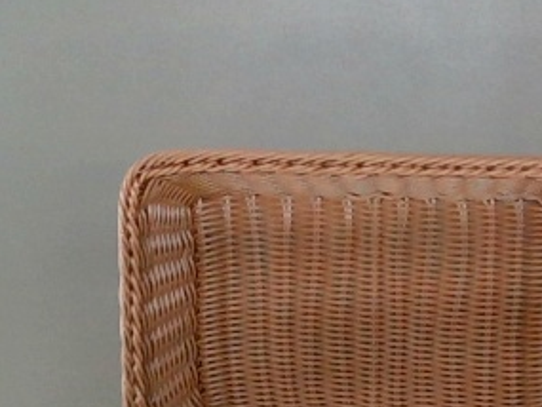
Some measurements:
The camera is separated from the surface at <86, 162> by 59.6 centimeters.
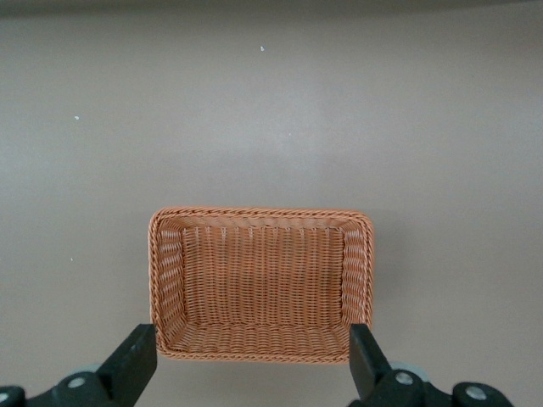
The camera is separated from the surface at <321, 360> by 50.9 centimeters.
